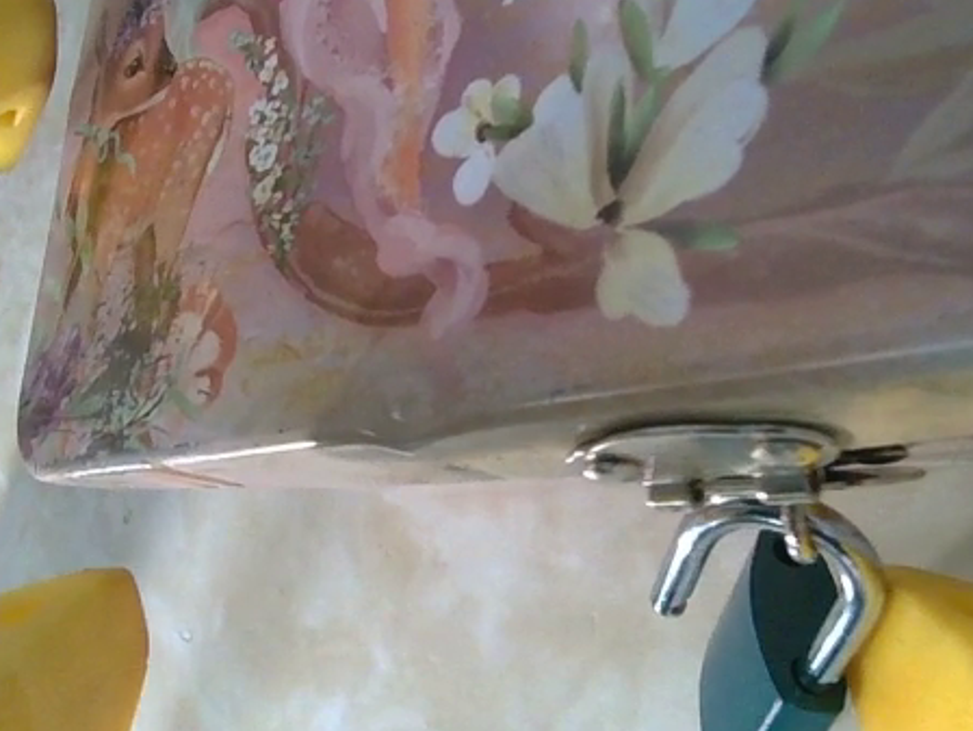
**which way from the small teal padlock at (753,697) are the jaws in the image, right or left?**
left

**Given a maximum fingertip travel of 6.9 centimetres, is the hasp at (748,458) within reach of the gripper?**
yes

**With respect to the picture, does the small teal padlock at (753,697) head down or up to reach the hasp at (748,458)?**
up

